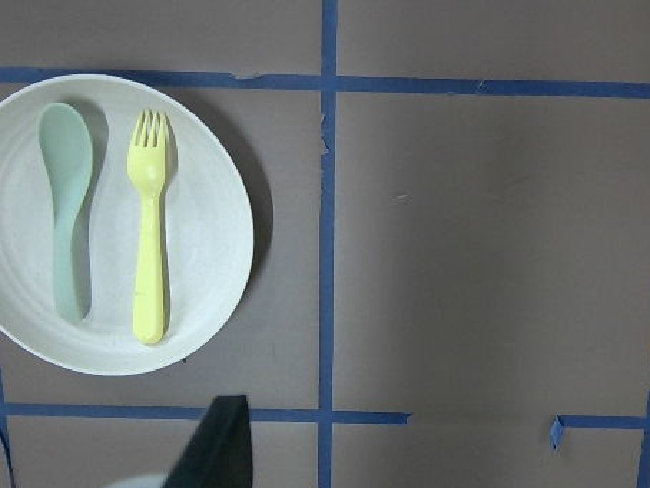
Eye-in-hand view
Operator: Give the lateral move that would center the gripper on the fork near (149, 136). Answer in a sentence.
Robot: Relative to the jaws, the side-to-side position of the fork near (149, 136) is 17.9cm to the left.
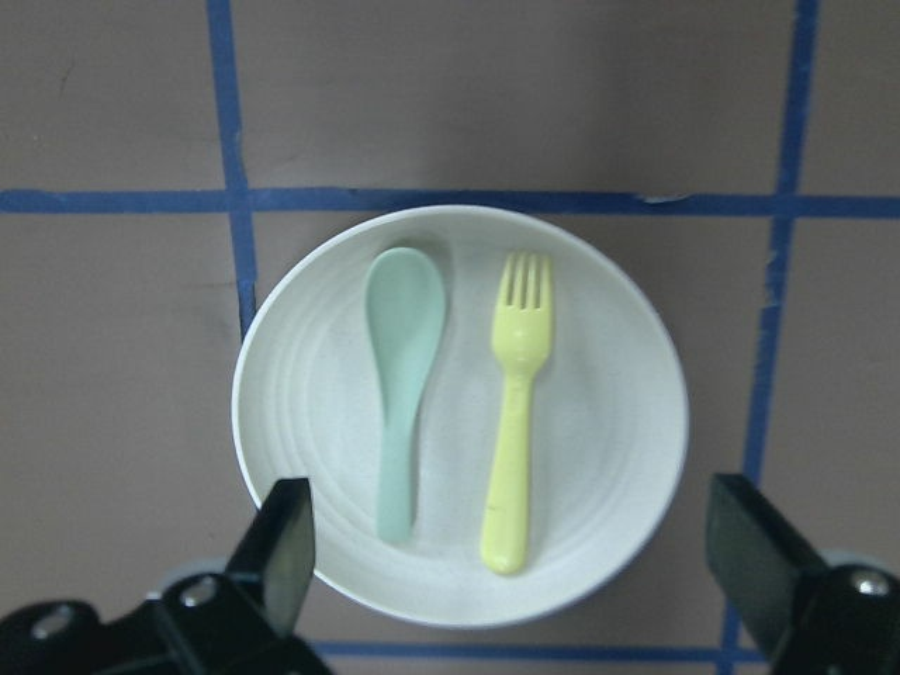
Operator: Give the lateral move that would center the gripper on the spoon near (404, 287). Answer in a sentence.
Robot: Relative to the jaws, the side-to-side position of the spoon near (404, 287) is 3.9cm to the left.
